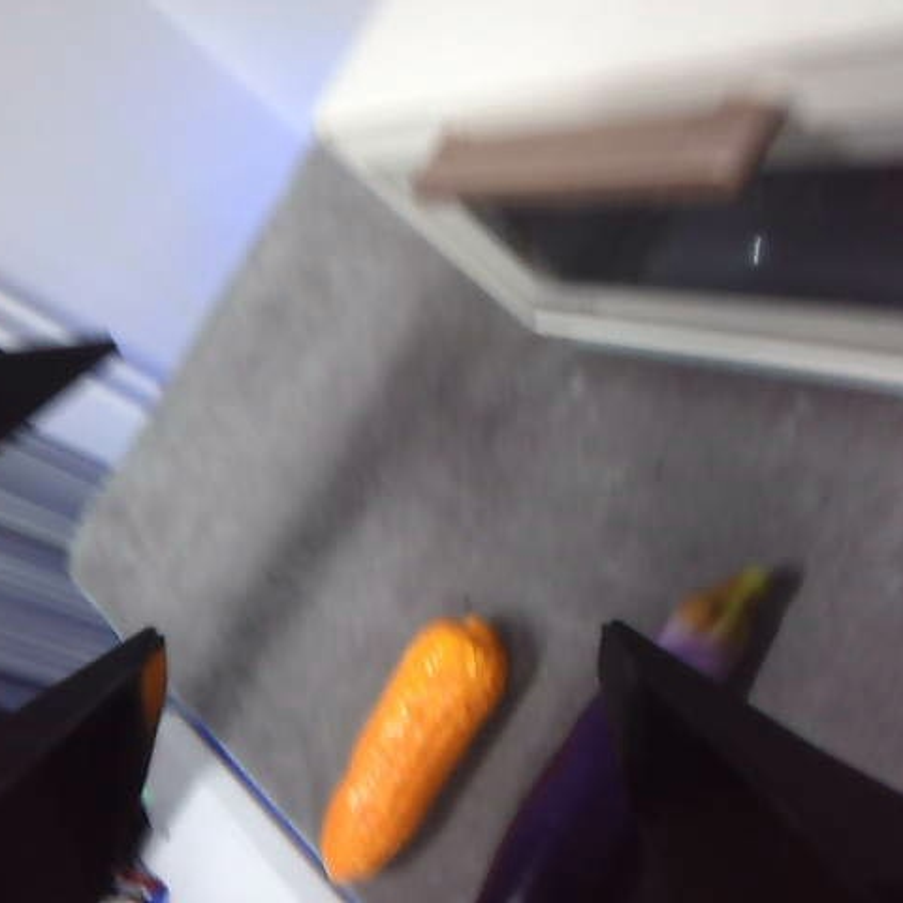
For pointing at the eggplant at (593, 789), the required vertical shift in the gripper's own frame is down.
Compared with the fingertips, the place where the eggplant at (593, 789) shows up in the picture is lower.
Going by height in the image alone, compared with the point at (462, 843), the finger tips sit higher.
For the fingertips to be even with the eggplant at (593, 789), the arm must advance 6 inches.
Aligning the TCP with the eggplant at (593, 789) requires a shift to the right.
